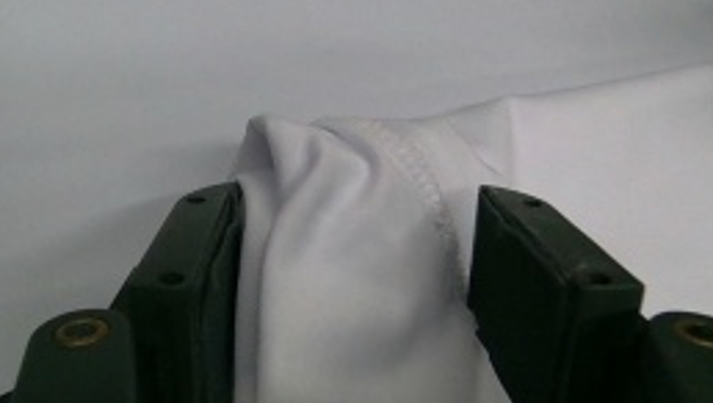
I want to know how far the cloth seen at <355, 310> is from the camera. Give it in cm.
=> 9.1cm.
